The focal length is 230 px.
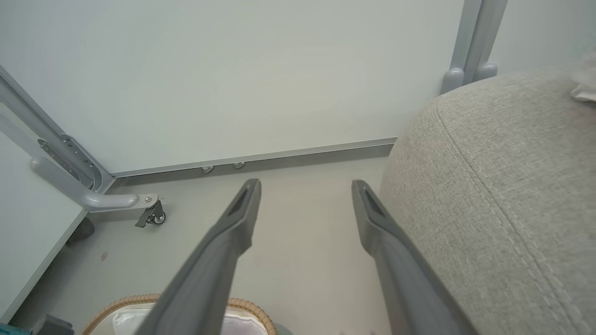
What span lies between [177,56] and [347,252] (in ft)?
1.695

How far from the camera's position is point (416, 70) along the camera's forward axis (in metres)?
0.451

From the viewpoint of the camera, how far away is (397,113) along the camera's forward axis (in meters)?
0.517

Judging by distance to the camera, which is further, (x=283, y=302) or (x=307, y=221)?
(x=307, y=221)

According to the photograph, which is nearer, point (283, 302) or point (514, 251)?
point (514, 251)

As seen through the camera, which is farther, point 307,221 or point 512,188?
point 307,221

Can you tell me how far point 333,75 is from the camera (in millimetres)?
464

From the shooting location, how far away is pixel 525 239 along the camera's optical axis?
0.386ft

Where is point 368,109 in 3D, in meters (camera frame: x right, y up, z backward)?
(0.160, 0.131, -0.514)

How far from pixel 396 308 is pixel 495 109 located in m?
0.196

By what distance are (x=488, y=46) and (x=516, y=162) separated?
1.357 ft

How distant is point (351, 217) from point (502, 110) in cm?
37.7

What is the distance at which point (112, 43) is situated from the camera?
1.397 feet

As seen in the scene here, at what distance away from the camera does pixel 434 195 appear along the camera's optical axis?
0.587 ft

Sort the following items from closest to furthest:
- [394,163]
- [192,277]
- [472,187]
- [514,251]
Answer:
[192,277], [514,251], [472,187], [394,163]

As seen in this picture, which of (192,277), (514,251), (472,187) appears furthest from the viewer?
(472,187)

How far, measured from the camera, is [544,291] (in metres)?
0.102

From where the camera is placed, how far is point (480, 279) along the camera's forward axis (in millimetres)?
128

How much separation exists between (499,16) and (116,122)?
840 mm

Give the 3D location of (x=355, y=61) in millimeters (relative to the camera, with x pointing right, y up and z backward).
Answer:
(113, 207, -442)

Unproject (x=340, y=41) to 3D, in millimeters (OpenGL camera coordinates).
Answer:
(80, 234, -419)

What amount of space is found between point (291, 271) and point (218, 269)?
423 millimetres

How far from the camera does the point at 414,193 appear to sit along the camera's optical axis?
0.670 feet
